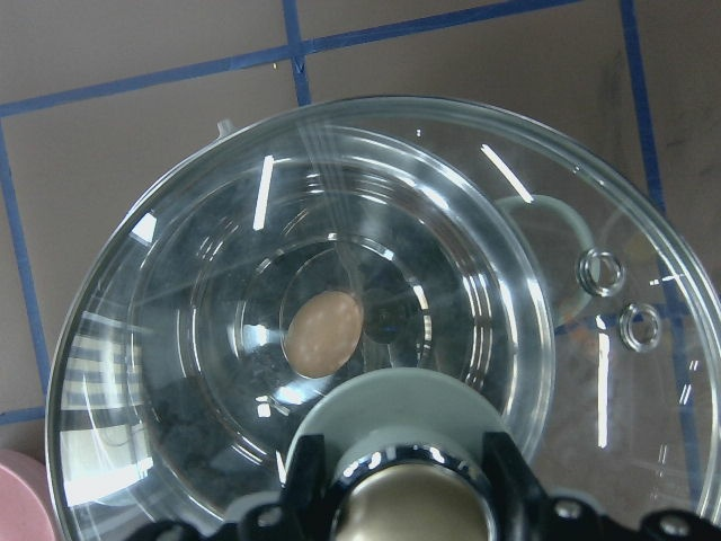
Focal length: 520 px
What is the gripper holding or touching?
It appears to be gripping the round knob of the clear lid.

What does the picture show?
A clear glass lid covers a shiny metal pan or bowl with a brown egg-like object in it, on a tiled surface with blue lines.

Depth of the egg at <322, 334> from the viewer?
314 mm

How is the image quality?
Fairly clear, with bright glare and reflections.

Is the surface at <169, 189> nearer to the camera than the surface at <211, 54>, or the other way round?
the surface at <169, 189>

